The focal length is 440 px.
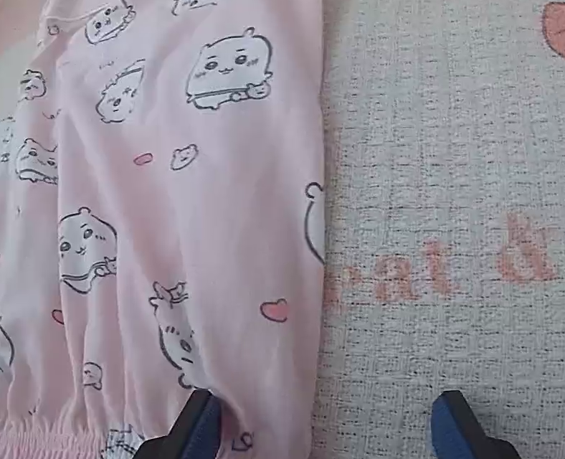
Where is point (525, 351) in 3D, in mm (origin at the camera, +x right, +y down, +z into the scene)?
(68, 32, 106)

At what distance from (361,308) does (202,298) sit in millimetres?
51

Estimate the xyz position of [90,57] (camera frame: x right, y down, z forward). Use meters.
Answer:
(-0.114, -0.105, 0.232)

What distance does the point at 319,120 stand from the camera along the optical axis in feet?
0.523

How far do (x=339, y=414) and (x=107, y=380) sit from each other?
0.297ft

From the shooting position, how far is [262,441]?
123 mm

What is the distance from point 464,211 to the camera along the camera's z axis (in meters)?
0.128

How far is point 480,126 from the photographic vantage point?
13.4cm

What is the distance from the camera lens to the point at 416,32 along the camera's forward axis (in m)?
0.158

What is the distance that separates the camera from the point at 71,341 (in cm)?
16.9

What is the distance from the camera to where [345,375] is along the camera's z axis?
0.128 m

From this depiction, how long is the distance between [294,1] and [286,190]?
9.4cm

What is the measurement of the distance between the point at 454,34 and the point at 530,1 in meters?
0.039

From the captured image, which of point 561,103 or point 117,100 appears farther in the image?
point 117,100

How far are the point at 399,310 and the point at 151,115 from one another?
13.6 centimetres

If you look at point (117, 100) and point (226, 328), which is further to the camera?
point (117, 100)

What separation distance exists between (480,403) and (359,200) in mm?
74

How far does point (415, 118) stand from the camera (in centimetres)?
14.5

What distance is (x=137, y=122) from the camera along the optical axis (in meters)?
0.193

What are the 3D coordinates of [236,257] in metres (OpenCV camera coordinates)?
(-0.015, 0.009, 0.141)

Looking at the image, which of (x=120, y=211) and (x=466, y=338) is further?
(x=120, y=211)
